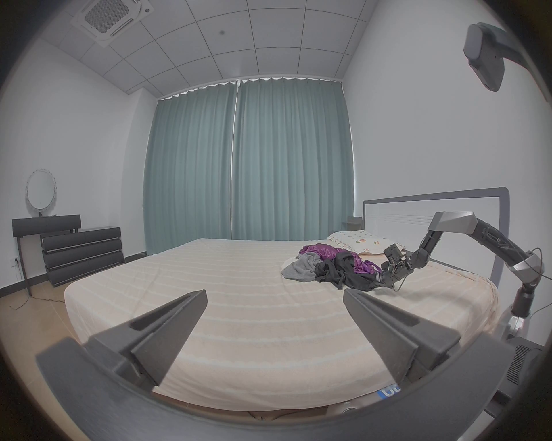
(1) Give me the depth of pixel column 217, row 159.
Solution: 6.3 feet.
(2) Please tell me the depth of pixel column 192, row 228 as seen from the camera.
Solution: 6.6 feet.
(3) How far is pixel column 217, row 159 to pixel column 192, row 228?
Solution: 3.4 feet.
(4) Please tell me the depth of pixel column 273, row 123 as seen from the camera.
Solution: 6.1 feet.
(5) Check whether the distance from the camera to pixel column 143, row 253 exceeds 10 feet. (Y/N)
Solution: N.
